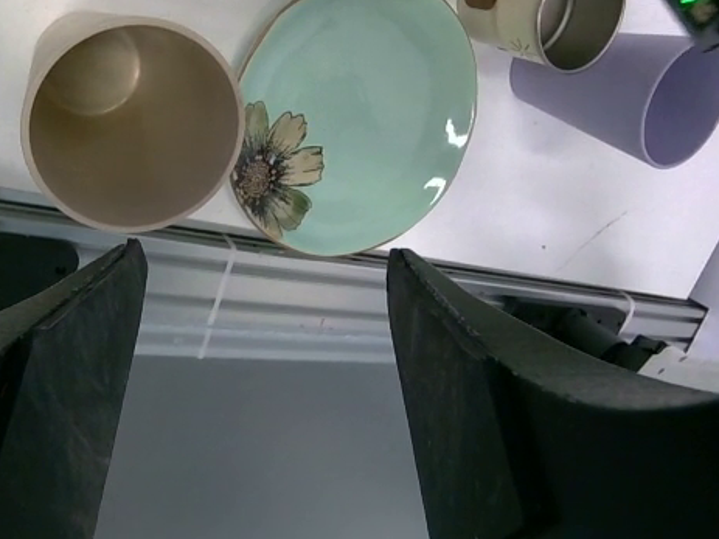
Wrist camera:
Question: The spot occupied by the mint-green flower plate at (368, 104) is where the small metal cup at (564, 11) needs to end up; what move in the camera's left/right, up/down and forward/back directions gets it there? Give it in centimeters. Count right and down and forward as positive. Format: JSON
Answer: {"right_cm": -14.2, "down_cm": 6.8, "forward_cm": -0.7}

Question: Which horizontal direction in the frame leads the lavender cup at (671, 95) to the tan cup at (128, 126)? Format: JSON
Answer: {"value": "left"}

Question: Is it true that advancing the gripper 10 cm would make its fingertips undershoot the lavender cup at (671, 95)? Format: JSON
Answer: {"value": true}

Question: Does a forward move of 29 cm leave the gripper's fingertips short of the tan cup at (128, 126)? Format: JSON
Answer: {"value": false}

